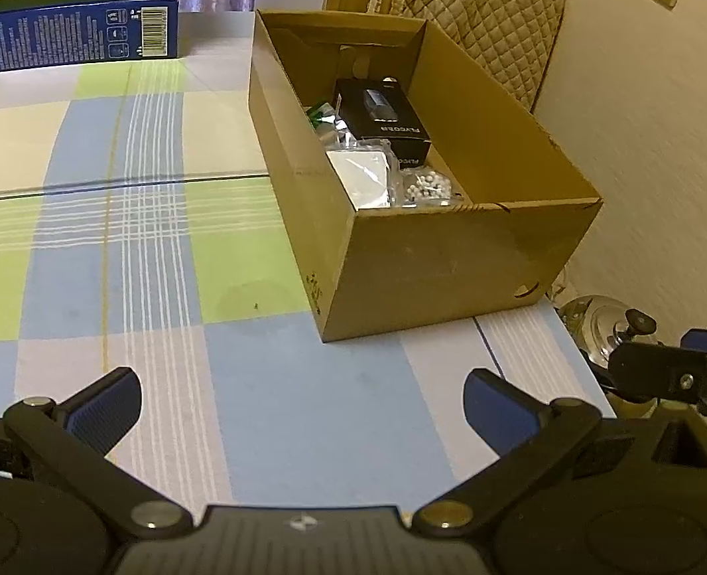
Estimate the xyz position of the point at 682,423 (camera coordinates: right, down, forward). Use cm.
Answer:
(6.7, 2.9, 8.2)

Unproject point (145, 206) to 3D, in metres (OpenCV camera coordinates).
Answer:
(-0.191, -0.073, 0.424)

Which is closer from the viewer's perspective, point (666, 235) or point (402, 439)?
point (402, 439)

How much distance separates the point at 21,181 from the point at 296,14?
0.341m

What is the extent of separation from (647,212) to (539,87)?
1.287 feet

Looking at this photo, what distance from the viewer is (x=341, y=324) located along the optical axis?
359 millimetres

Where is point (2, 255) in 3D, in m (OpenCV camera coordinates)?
(-0.302, -0.023, 0.351)

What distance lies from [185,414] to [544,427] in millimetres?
269

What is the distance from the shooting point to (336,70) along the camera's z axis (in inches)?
21.55

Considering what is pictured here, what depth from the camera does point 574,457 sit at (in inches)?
3.14

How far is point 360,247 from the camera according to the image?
0.974ft

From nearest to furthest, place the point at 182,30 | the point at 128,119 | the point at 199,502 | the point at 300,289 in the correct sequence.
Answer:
the point at 199,502, the point at 300,289, the point at 128,119, the point at 182,30

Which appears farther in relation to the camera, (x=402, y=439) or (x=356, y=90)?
(x=356, y=90)

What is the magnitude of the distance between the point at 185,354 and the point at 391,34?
42.7cm

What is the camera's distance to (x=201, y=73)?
0.591 meters

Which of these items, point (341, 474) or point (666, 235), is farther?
point (666, 235)

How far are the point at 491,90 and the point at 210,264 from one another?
0.316 m

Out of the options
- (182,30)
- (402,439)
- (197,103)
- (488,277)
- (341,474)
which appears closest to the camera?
(341,474)

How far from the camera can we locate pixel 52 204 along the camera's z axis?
1.313ft

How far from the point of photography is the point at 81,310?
34.0cm

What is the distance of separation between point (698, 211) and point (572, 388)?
21.06 inches

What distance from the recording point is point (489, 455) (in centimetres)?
33.7

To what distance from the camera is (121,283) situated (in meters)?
0.365
